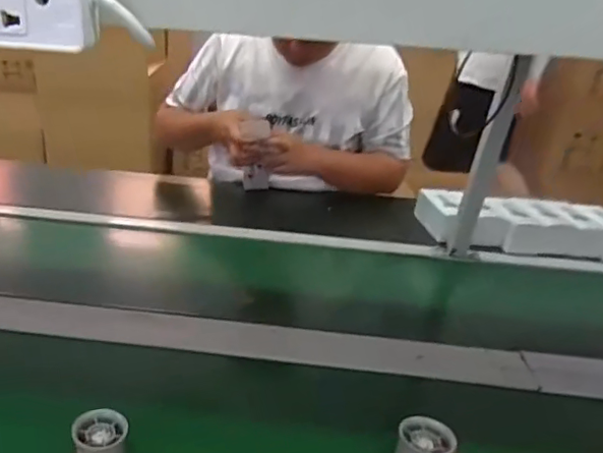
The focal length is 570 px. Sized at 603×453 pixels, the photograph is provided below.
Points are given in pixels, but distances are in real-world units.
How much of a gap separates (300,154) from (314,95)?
188 mm

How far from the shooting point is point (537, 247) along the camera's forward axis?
1216mm

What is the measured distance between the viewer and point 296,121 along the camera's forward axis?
1.374 metres

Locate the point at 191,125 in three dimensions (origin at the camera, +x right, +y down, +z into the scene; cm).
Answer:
(-25.0, -22.2, 129.2)

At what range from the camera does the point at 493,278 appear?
3.996 ft

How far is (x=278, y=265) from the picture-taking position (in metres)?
1.280

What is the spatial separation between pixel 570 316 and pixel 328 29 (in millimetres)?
880

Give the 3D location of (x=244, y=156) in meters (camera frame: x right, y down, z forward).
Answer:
(-0.126, -0.145, 1.234)

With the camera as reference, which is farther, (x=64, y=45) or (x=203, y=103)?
(x=203, y=103)

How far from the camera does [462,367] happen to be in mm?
831

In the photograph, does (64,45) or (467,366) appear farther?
(467,366)

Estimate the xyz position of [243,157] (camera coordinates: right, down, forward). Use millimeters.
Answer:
(-128, -143, 1235)

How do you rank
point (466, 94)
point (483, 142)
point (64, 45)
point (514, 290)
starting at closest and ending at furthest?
point (64, 45)
point (483, 142)
point (514, 290)
point (466, 94)

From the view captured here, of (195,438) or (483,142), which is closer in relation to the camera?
(195,438)

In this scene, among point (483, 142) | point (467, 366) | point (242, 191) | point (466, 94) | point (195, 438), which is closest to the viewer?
point (195, 438)

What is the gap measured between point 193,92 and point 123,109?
1.535 meters

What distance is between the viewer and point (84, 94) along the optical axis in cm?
273.1

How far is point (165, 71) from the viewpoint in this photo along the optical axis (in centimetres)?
270.5

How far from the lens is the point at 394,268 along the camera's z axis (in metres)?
1.223

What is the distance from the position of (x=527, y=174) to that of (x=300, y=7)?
1.443m

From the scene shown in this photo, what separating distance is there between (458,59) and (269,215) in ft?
3.458

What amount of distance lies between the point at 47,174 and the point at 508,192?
1.892 meters

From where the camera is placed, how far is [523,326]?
1.243 m
